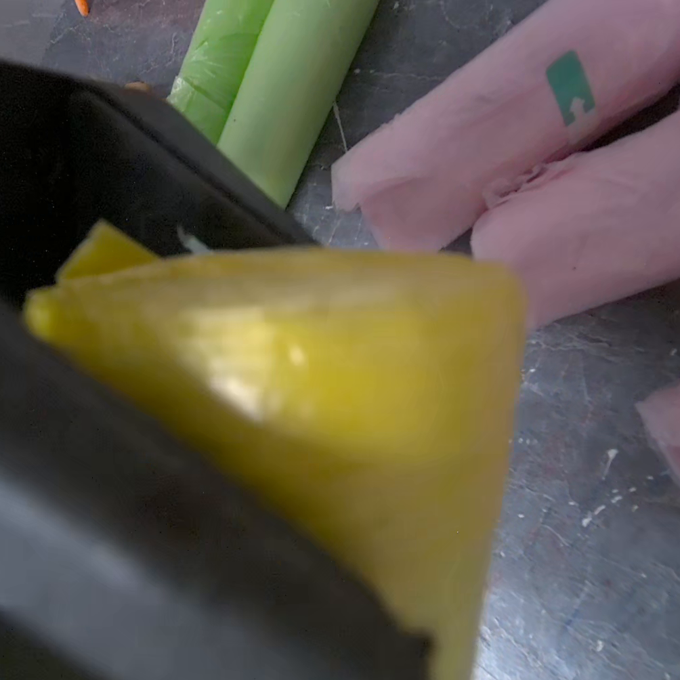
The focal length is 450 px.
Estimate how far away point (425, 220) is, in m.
0.180
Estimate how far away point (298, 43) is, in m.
0.224
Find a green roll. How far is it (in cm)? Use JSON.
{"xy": [313, 29], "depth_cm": 22.2}
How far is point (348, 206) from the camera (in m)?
0.198
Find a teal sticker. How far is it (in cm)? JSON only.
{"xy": [567, 77], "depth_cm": 15.5}
